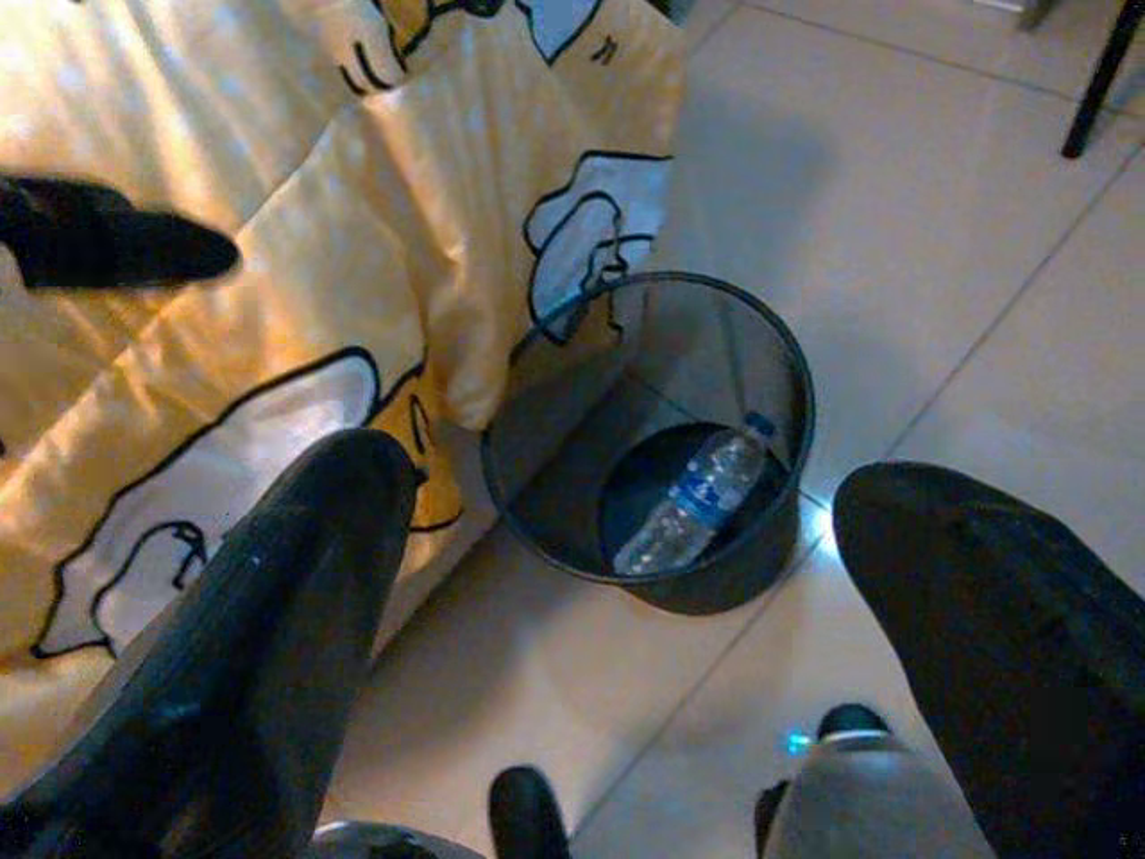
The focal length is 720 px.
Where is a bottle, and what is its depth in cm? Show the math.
Pixel: (718, 478)
Endpoints: (676, 483), (725, 522)
Size in the image = sqrt((725 - 676)^2 + (522 - 483)^2) = 63 px
Physical size ≈ 6.0 cm
Depth = focal length * physical size / size in the image = 720 * 6.0 / 63 = 68.6 cm
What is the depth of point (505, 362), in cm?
50.2
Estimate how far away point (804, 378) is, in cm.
52.9
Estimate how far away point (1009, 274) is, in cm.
74.6
